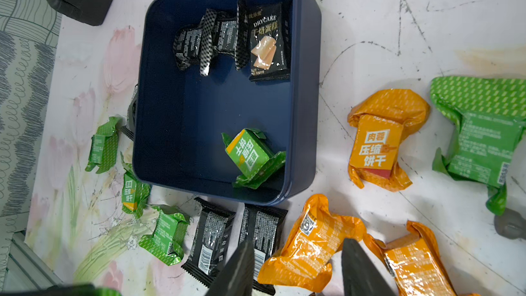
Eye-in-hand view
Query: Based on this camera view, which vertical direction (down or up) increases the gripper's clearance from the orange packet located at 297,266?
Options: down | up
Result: up
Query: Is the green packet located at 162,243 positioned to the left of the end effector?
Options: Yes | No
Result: Yes
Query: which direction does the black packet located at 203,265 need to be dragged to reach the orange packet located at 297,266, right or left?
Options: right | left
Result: right
